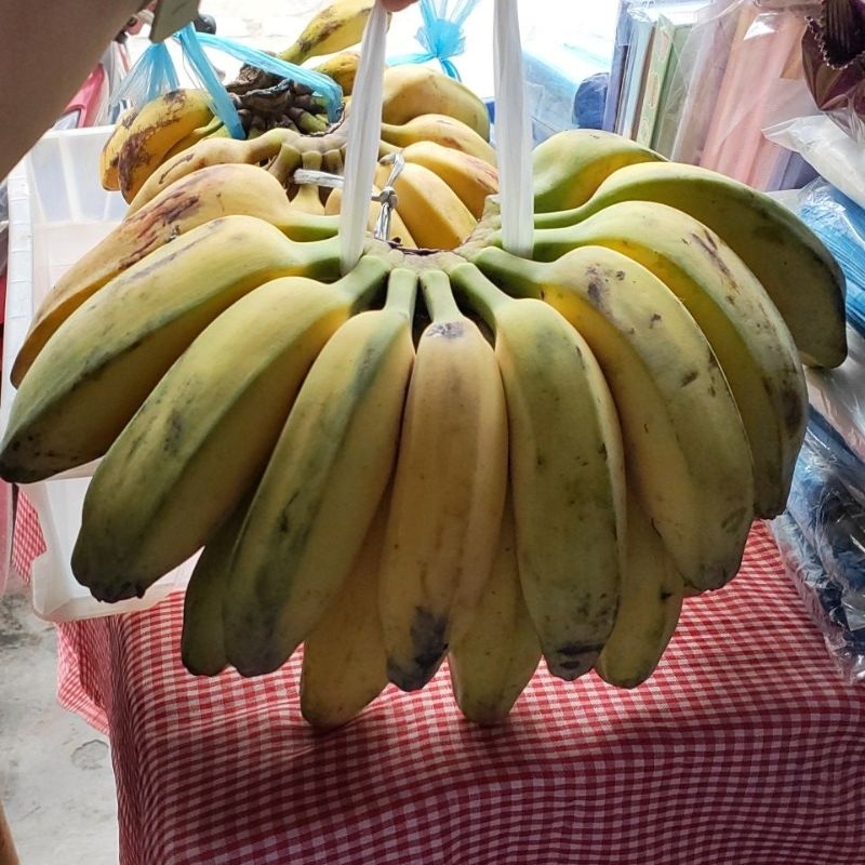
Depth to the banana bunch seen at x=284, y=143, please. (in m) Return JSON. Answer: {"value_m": 0.741}
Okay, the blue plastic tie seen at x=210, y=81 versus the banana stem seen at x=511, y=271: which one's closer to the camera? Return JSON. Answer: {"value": "banana stem"}
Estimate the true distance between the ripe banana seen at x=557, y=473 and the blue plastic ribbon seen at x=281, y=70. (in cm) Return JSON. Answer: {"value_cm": 29.8}
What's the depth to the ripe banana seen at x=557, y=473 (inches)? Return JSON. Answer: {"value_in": 23.0}
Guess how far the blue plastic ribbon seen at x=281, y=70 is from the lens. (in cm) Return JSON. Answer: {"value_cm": 76.8}
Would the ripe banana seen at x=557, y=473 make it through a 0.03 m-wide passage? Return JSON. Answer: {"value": false}
